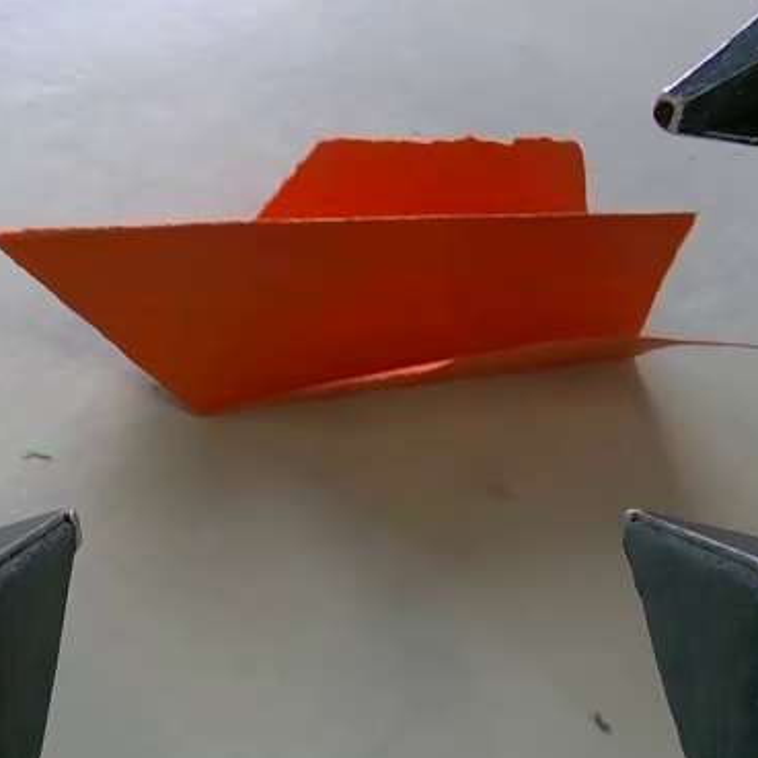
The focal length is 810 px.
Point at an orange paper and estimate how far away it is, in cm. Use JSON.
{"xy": [424, 220], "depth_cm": 14.6}
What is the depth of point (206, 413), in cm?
16.9
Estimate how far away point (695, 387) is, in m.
0.205
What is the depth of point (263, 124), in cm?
22.7
